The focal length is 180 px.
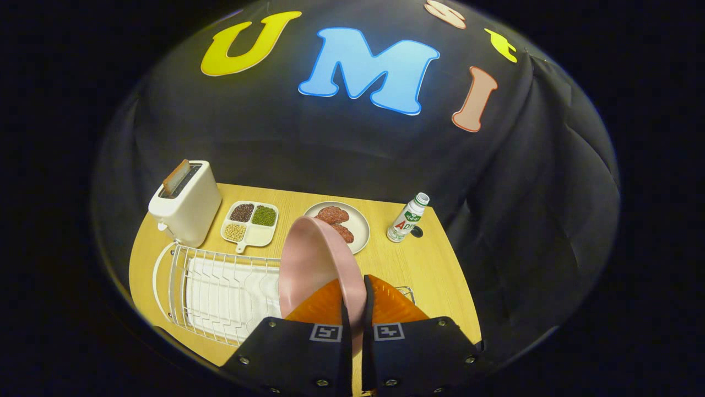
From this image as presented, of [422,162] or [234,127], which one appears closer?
[234,127]

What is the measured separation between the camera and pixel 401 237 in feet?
1.712

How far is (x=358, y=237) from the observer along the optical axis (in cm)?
51.1

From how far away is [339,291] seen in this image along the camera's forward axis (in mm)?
109

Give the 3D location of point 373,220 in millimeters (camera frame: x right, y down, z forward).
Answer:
(51, 56, 603)

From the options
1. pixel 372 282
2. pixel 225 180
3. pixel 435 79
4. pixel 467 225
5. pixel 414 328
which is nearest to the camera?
pixel 414 328

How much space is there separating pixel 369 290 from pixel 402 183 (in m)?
0.585

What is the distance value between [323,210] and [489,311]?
978 mm

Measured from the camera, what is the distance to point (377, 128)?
48.1 cm

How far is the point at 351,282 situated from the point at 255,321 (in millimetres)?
342

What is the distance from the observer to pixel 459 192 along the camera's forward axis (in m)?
0.752

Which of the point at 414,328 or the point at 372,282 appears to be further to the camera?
the point at 372,282

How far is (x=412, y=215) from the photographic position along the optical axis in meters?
0.452

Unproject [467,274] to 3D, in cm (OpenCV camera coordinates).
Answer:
(58.5, 41.9, 76.7)

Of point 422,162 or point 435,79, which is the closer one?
point 435,79

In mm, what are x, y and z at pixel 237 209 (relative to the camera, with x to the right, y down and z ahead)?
(-370, 13, 465)

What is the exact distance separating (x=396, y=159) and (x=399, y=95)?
24.1 centimetres

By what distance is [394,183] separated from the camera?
642mm

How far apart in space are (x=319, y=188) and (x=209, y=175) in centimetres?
38.0

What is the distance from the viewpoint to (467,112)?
43.6 cm

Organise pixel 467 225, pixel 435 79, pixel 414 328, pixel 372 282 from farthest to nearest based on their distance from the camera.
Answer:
pixel 467 225 → pixel 435 79 → pixel 372 282 → pixel 414 328

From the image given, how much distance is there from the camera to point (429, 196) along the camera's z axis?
2.402ft

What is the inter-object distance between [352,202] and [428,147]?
0.348m
